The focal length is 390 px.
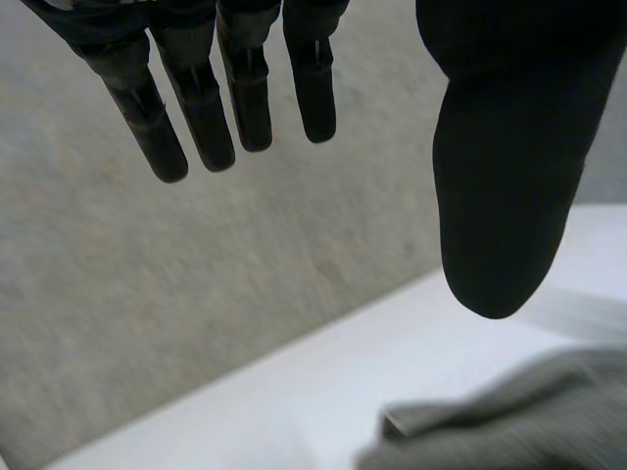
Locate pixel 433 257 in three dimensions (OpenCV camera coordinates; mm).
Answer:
(255, 40, 824)

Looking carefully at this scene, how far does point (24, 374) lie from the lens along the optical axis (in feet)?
1.942

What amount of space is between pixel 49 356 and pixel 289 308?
1.301 ft

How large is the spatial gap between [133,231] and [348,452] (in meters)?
0.466

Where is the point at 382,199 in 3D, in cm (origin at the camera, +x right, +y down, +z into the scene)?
(13.7, -7.9, 77.5)

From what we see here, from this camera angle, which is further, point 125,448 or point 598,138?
point 598,138

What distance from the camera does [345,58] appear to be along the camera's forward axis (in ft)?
2.371

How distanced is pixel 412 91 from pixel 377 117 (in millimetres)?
98

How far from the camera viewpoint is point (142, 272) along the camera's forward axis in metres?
0.640

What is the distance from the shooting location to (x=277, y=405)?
568mm

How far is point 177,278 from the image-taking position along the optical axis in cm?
66.0

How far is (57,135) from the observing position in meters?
0.585

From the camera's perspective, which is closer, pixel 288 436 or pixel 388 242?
pixel 288 436

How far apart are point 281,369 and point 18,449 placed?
42.2 cm

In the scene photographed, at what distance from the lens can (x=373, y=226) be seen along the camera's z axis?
0.773m

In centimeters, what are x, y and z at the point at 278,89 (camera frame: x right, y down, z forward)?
(-6.4, -26.7, 68.8)

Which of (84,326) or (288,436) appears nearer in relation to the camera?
(288,436)

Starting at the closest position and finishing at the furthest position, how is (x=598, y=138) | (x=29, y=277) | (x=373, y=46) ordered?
(x=29, y=277)
(x=373, y=46)
(x=598, y=138)

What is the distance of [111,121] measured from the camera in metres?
0.606

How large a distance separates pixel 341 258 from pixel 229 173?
0.870 ft

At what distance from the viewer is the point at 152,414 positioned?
2.119 ft

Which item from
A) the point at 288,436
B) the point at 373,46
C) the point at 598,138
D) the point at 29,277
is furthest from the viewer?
the point at 598,138

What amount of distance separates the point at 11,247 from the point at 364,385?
566 mm
